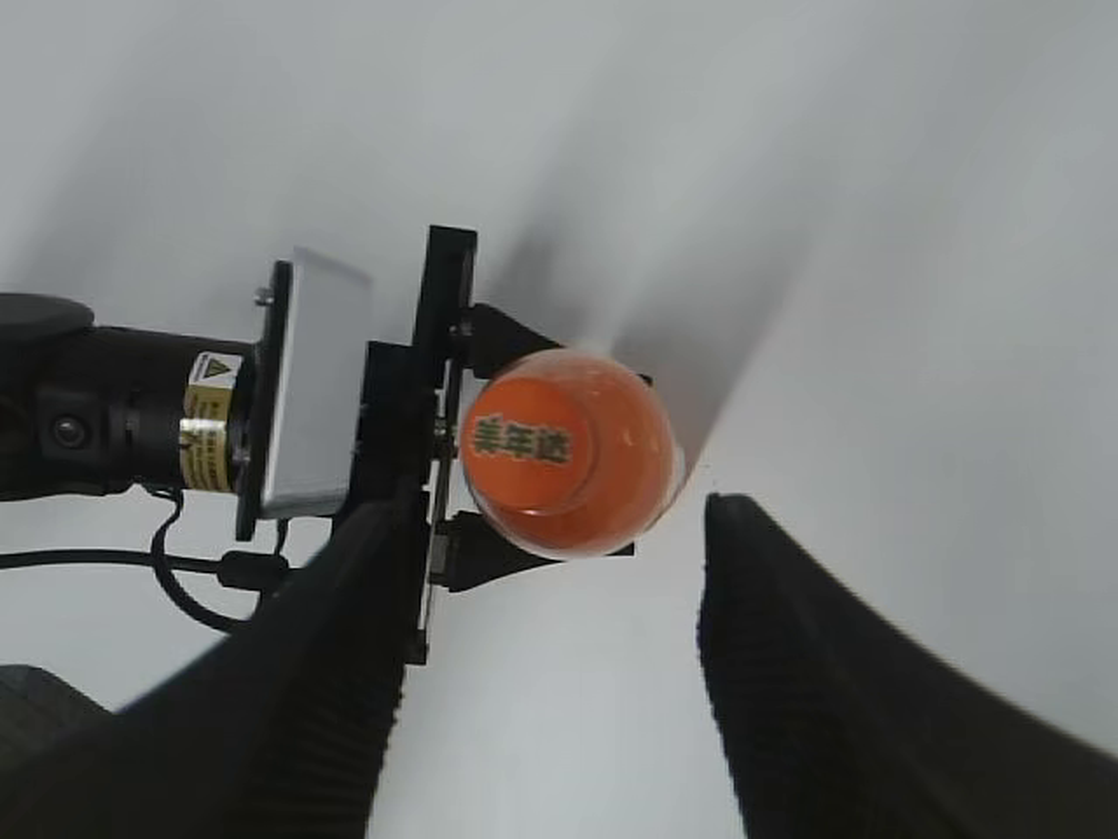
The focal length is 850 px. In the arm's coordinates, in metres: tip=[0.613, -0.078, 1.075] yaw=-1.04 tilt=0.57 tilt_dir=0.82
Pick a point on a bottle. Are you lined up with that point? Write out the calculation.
Bottle: at (572, 458)
Spot straight below the gripper: (620, 528)
Error right in the image ~ -0.007 m
Error up in the image ~ 0.017 m
Image right, in the arm's axes = (cos(yaw), sin(yaw)) = (cos(-1.04), sin(-1.04)) = (0.506, -0.862)
Image up, in the arm's axes = (-sin(yaw), cos(yaw)) = (0.862, 0.506)
Move = error right * image right + error up * image up = -0.007 * (0.506, -0.862) + 0.017 * (0.862, 0.506) = (0.011, 0.015) m
Goal = tip + move = (0.613, -0.078) + (0.011, 0.015) = (0.624, -0.063) m
Length of the move = sqrt(0.011**2 + 0.015**2) = 0.019 m
Lined up (within 0.02 m)? 0.019 < 0.02, so yes
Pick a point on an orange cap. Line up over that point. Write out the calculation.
Orange cap: at (530, 437)
Spot straight below the gripper: (620, 528)
Error right in the image ~ -0.016 m
Error up in the image ~ 0.022 m
Image right, in the arm's axes = (cos(yaw), sin(yaw)) = (cos(-1.04), sin(-1.04)) = (0.506, -0.862)
Image up, in the arm's axes = (-sin(yaw), cos(yaw)) = (0.862, 0.506)
Move = error right * image right + error up * image up = -0.016 * (0.506, -0.862) + 0.022 * (0.862, 0.506) = (0.011, 0.025) m
Goal = tip + move = (0.613, -0.078) + (0.011, 0.025) = (0.624, -0.053) m
Length of the move = sqrt(0.011**2 + 0.025**2) = 0.027 m
Lined up to begin with (within 0.02 m)? 0.027 >= 0.02, so no
